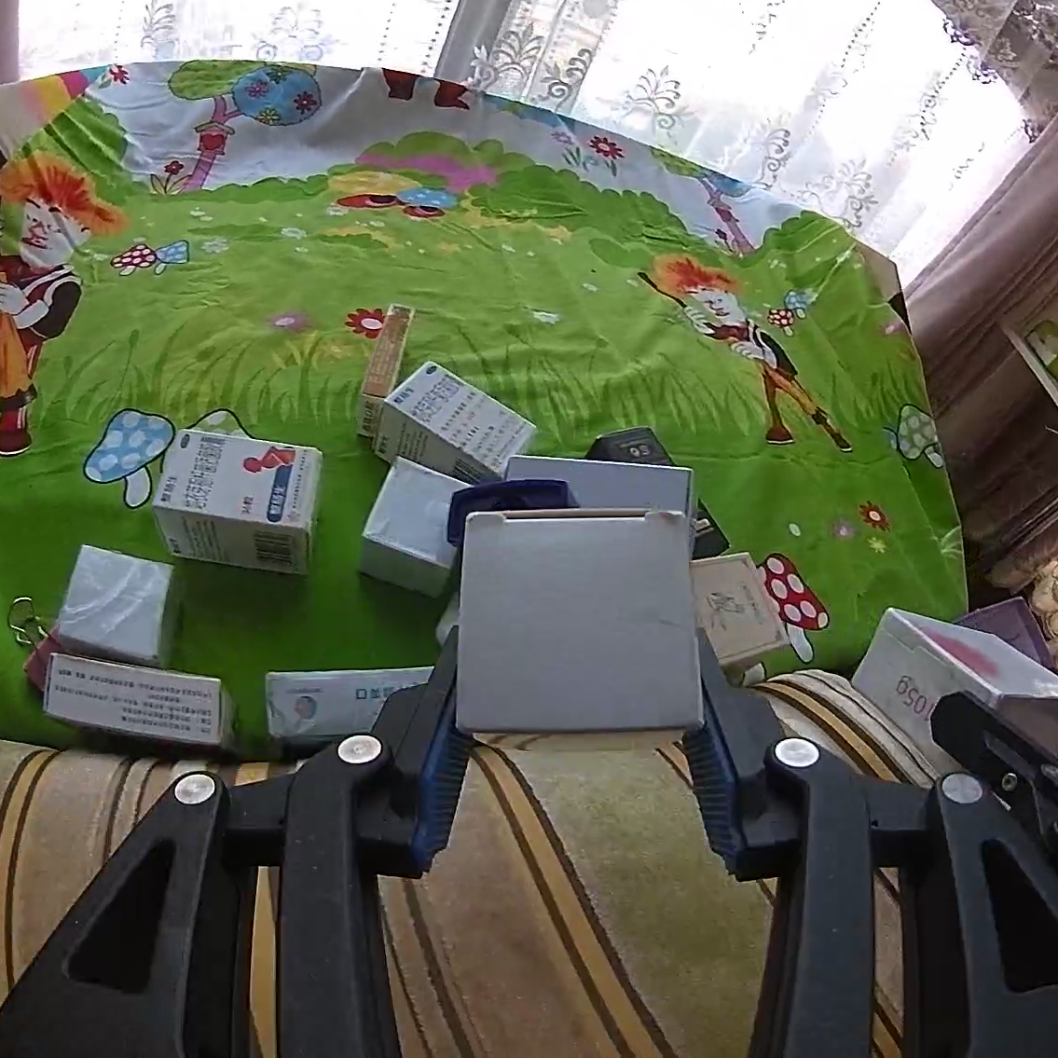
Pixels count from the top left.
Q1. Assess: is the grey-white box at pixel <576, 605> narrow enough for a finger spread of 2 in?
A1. Yes.

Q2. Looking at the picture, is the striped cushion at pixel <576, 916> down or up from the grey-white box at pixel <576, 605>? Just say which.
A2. Down.

